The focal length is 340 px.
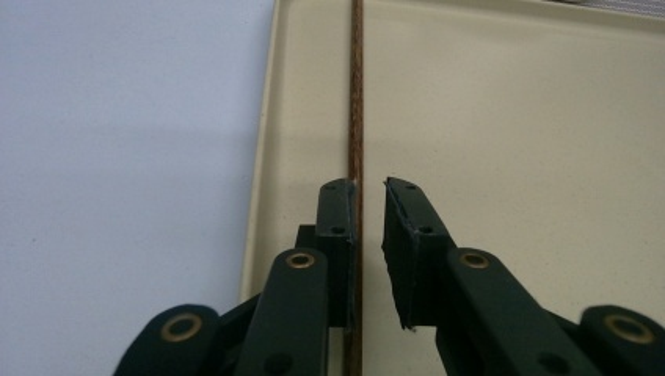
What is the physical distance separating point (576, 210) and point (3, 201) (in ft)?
0.725

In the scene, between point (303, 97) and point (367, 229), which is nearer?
point (367, 229)

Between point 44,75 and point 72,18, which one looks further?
point 72,18

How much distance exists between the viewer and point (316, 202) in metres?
0.132

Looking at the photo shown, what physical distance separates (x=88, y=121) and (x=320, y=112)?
97 mm

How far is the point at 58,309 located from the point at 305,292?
8.6 centimetres

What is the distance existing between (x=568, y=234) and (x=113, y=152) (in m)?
0.187

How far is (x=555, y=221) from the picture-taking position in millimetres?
144

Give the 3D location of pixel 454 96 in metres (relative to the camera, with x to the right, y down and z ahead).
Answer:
(0.065, -0.049, 0.182)

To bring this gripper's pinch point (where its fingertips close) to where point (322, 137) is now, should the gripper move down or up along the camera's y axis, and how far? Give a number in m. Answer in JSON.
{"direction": "up", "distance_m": 0.030}

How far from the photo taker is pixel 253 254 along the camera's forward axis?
4.30 inches

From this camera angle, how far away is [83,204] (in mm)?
117

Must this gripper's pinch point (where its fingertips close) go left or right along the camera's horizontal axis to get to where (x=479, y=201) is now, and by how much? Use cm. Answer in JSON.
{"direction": "right", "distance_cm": 5.2}

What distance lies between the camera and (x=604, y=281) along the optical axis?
0.131m

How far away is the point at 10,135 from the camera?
12.9 cm

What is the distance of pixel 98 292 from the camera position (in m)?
0.102

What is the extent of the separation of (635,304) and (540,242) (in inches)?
1.53

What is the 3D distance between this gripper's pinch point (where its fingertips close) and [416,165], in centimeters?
4.9

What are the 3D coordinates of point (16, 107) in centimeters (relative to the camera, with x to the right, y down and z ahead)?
(-12.8, -3.3, 13.7)

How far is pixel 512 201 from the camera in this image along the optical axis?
0.147 metres

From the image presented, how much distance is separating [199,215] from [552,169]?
15.9 centimetres

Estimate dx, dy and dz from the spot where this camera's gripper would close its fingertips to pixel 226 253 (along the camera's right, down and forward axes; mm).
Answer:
(-46, 15, 2)

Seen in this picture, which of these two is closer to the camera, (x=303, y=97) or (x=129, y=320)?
(x=129, y=320)

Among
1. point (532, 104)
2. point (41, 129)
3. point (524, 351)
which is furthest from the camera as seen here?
point (532, 104)

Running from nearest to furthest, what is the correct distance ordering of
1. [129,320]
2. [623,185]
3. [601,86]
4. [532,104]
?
[129,320] → [623,185] → [532,104] → [601,86]

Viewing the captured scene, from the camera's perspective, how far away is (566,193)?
15.4 cm

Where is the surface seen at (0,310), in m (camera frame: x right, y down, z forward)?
(-0.094, 0.035, 0.096)
